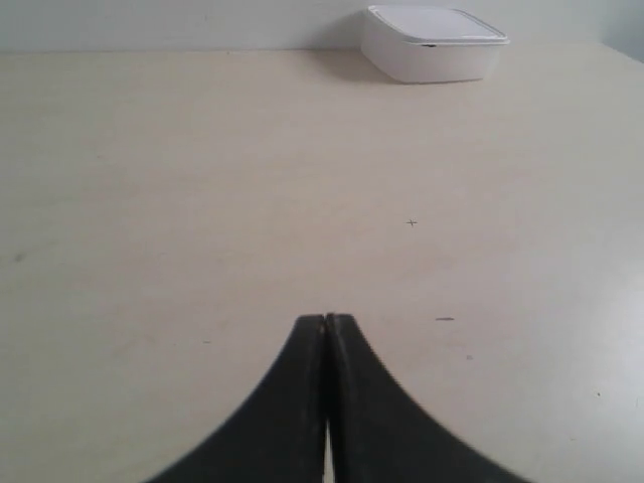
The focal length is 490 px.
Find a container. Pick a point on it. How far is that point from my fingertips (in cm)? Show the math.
Where the fingertips would meet: at (327, 351), depth ~ 12.0 cm
Container: at (433, 42), depth ~ 63.5 cm
Forward = object depth - fingertip depth = 63.5 - 12.0 = 51.5 cm
Right of the fingertips ~ 14.2 cm
Down from the fingertips ~ -25.7 cm
Total distance = sqrt(forward**2 + right**2 + down**2) = sqrt(51.5**2 + 14.2**2 + (-25.7)**2) = 59.3 cm
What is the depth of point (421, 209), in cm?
44.8
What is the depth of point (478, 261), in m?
0.404
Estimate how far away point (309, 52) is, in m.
0.703
